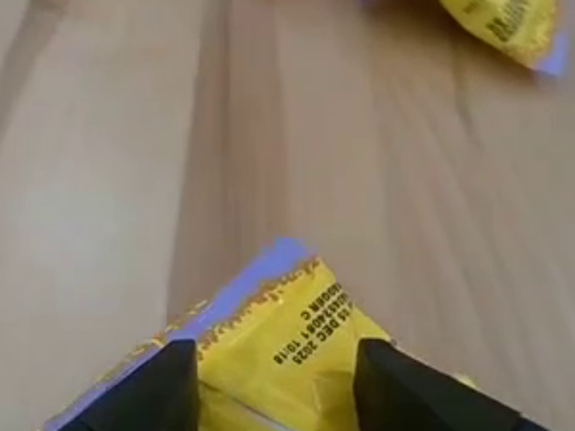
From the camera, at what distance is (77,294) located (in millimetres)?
106

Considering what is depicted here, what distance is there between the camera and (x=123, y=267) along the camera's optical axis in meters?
0.110

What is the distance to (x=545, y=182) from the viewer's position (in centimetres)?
14.2

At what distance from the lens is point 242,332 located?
10.3 cm

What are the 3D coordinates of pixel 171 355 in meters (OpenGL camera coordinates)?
(-0.018, -0.022, -0.095)

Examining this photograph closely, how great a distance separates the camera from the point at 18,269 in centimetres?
10.6

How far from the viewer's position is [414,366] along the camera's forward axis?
0.094 m

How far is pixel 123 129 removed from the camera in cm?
12.8

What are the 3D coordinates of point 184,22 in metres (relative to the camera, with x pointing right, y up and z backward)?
(-0.025, 0.046, -0.150)

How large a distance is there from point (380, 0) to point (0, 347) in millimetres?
126

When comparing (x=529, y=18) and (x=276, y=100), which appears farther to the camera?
(x=529, y=18)

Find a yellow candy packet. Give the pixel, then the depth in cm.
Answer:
[269,366], 10.1 cm

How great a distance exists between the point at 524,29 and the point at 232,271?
0.103 metres

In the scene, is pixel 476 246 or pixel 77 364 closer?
pixel 77 364

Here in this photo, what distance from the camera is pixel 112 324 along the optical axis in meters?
0.104

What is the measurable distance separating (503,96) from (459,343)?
0.068m

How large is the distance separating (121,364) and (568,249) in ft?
0.302

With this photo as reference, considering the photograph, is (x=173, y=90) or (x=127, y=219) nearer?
(x=127, y=219)
